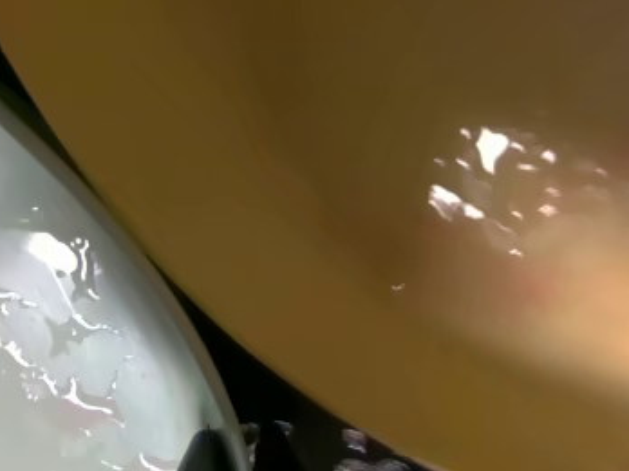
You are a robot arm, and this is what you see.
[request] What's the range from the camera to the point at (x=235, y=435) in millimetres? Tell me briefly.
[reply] It's 90 mm away.
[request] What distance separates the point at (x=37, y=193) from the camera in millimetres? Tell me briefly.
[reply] Estimated at 84 mm.
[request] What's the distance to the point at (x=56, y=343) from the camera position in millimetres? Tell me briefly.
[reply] The camera is 94 mm from the point at (x=56, y=343).
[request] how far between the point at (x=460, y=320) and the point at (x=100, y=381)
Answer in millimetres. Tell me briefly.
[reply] Looks like 60 mm.
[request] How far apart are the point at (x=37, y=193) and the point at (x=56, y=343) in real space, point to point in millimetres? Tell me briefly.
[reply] 27 mm
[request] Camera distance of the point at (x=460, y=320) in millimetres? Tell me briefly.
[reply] I'd say 93 mm.
